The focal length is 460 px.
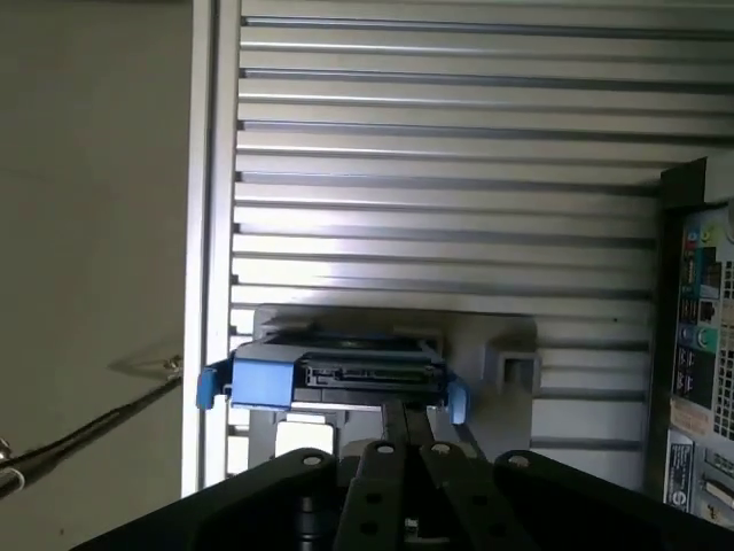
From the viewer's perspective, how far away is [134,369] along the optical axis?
116.4cm

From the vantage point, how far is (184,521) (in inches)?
3.42

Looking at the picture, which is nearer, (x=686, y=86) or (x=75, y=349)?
(x=686, y=86)

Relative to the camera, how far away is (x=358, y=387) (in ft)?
0.653

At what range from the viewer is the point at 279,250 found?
1.161 ft

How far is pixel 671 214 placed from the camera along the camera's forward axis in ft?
1.101

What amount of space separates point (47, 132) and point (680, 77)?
4.488 ft

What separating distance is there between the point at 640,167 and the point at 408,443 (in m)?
0.322

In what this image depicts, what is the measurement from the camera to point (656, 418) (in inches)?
13.33

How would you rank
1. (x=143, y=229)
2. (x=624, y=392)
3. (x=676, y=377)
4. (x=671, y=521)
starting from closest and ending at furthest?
(x=671, y=521) → (x=676, y=377) → (x=624, y=392) → (x=143, y=229)

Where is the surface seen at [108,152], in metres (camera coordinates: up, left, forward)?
(0.335, 0.666, 1.162)

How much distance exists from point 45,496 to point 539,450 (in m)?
1.338

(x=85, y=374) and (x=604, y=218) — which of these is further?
(x=85, y=374)

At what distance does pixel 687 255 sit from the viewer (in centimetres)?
31.9

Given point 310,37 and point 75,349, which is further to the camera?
point 75,349

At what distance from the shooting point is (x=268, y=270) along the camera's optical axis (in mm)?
354

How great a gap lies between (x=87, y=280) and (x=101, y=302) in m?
0.067

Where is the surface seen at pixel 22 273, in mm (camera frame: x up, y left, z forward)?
(21, 895, 1168)

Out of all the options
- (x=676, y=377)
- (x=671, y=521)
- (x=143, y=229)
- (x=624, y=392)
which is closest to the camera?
(x=671, y=521)

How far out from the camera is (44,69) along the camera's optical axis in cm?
116.6

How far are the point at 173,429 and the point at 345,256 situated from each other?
1027 mm

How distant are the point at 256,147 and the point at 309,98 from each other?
0.184 feet

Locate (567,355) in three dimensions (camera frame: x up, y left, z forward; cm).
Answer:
(-5.7, -15.6, 35.0)
